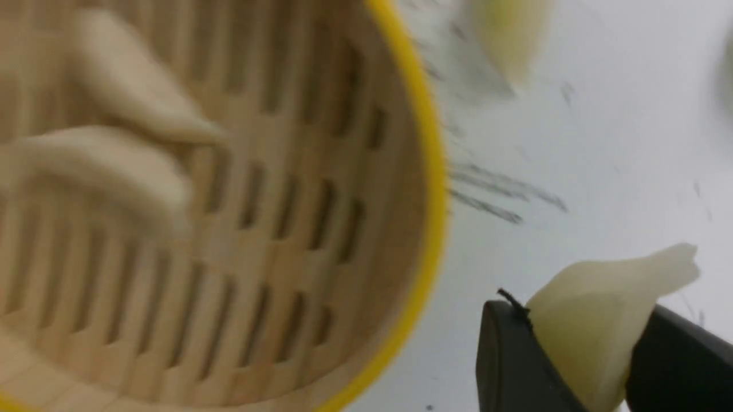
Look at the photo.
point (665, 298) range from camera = 25.6 cm
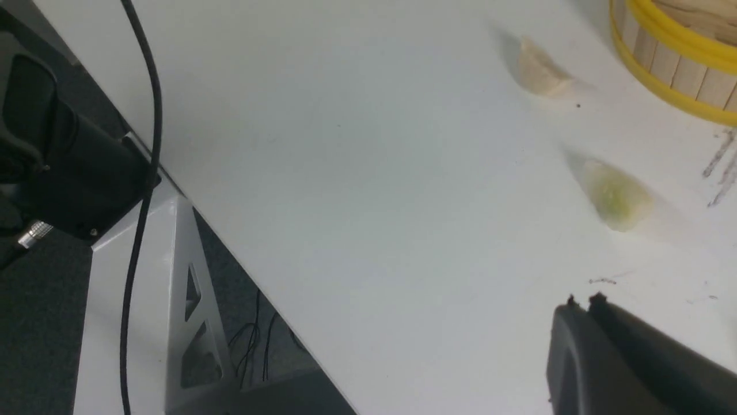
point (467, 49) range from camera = 45.6 cm
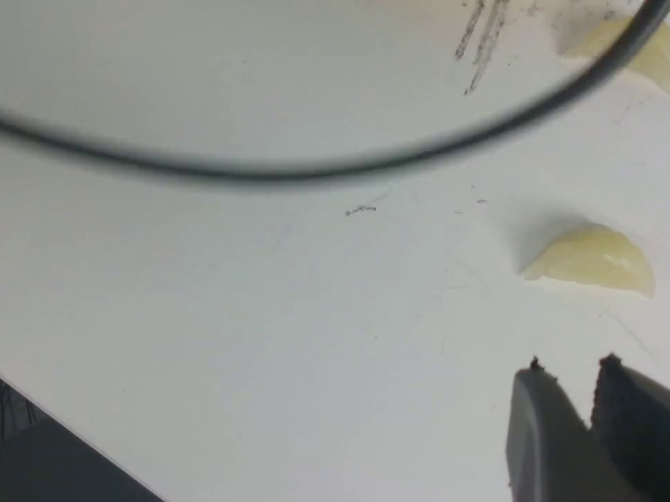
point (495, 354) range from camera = 31.4 cm
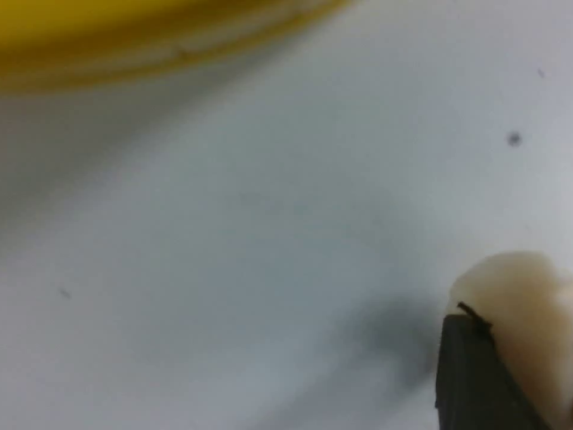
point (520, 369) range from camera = 9.6 cm
